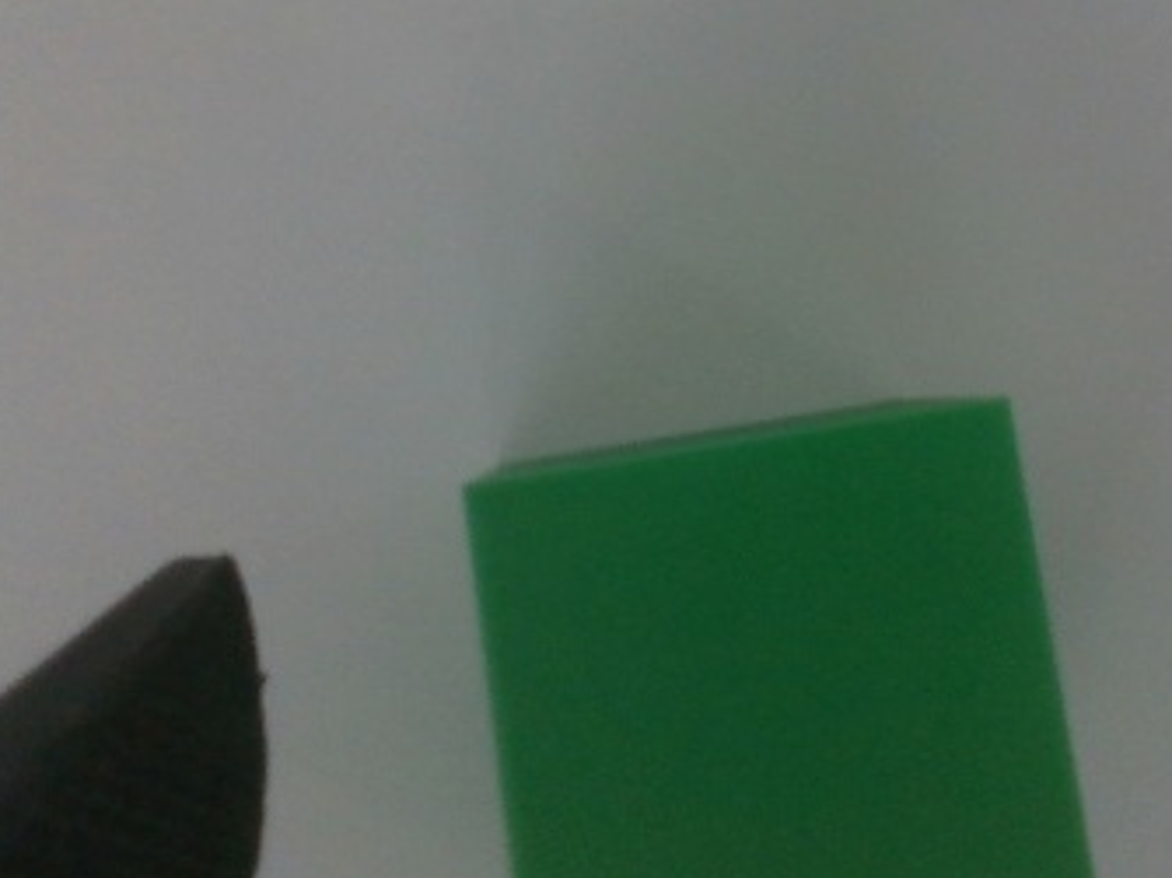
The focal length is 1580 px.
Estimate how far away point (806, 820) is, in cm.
13.5
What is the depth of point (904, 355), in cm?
18.9
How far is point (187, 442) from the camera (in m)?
0.18
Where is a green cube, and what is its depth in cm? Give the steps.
Pixel: (785, 648)
Edges: (492, 709), (1050, 636)
Size in the image = √((1050 - 492)² + (709 - 636)²) = 563 px
Real size ≈ 4.9 cm
Depth = focal length × real size / size in the image = 1580 × 4.9 / 563 = 13.8 cm
